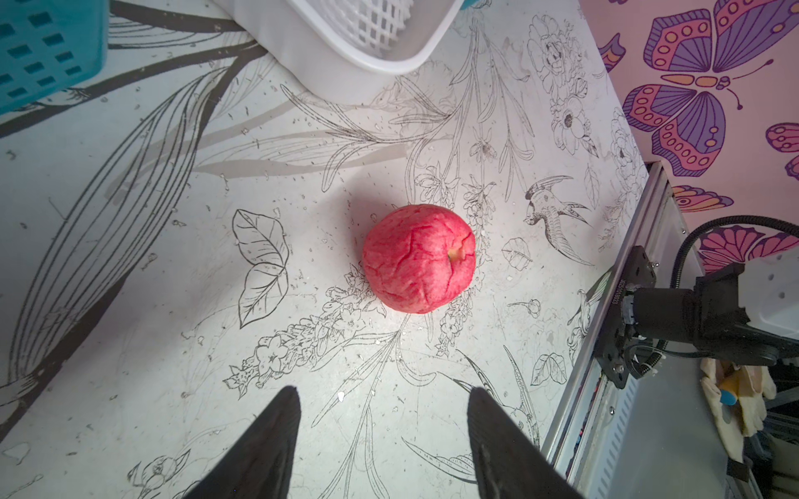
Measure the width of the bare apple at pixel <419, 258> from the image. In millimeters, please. Approximately 73 millimeters.
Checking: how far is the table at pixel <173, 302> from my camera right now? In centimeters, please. Approximately 15.0 centimeters.
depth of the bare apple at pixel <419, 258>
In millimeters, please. Approximately 158 millimeters.
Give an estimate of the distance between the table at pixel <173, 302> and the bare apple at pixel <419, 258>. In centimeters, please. Approximately 13.5 centimeters.
